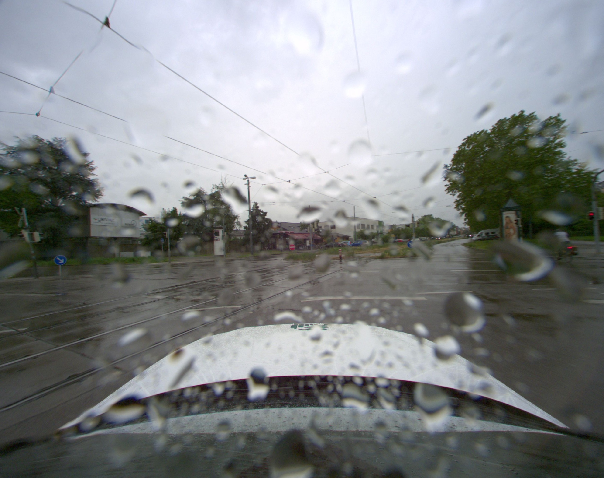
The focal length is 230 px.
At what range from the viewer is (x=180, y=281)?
9929 millimetres

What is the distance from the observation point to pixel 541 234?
51.5 m

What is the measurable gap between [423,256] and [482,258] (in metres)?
4.07

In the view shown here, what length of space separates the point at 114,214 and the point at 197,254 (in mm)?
16190

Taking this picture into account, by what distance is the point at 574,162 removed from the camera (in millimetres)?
25701

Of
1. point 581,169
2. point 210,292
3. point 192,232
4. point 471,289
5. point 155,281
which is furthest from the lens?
point 192,232

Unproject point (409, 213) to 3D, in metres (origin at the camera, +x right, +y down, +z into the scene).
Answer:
(8.09, -1.87, 17.69)

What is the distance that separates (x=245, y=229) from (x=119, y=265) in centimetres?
1974

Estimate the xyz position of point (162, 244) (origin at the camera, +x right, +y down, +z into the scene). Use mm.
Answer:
(-23524, 1141, 37058)

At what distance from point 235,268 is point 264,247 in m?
34.0

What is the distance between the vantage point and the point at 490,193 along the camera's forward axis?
88.1ft

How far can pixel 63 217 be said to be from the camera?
120 ft

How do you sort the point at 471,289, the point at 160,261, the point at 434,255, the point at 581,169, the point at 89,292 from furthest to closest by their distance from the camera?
the point at 581,169 > the point at 160,261 > the point at 434,255 > the point at 89,292 > the point at 471,289

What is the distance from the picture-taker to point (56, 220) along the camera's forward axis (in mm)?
34032

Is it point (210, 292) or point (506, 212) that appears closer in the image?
point (210, 292)

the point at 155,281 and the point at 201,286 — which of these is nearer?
the point at 201,286

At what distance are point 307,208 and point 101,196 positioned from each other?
118 ft

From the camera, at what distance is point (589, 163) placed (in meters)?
25.0

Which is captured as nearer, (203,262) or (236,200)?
(236,200)

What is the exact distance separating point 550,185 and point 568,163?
2660 millimetres

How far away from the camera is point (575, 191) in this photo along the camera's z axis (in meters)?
26.2

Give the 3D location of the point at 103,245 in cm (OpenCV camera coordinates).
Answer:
(-3259, 124, 3636)

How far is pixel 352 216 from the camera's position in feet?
245
